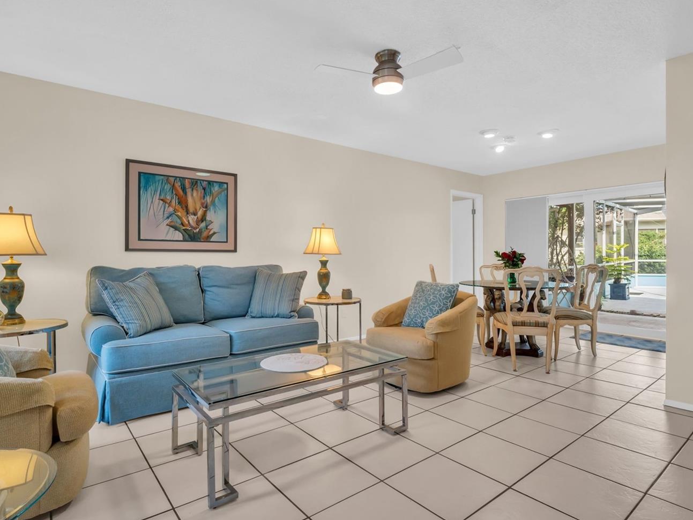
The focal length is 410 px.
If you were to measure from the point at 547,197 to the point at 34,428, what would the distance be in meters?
6.62

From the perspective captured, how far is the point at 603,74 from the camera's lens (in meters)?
3.17

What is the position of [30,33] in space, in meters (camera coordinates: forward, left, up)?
(2.52, 1.97, 1.41)

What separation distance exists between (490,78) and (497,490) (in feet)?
9.26

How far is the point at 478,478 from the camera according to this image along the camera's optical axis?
203 cm

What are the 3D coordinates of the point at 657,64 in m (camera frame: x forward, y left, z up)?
(3.03, -2.28, 1.44)

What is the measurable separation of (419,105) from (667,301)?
99.0 inches

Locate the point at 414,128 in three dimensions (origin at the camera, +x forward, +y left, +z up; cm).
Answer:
(449, -74, 144)

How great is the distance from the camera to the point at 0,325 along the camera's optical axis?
267cm

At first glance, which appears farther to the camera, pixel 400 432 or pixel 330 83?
pixel 330 83

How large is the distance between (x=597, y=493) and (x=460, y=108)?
317 cm

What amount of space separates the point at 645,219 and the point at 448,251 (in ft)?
8.57

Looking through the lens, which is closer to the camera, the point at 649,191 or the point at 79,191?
the point at 79,191

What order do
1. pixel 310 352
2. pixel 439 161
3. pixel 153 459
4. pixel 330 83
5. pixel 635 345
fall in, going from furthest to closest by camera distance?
pixel 439 161, pixel 635 345, pixel 330 83, pixel 310 352, pixel 153 459

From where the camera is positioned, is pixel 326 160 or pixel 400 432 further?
pixel 326 160

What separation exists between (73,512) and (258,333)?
166 centimetres

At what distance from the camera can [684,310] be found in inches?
117

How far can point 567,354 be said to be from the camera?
4.61 m

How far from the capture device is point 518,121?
14.0ft

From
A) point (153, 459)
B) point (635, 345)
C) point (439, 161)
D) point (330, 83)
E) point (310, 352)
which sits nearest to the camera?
point (153, 459)

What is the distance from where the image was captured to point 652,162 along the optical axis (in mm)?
5227

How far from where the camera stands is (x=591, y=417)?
9.20 ft

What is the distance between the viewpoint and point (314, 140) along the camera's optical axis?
488cm
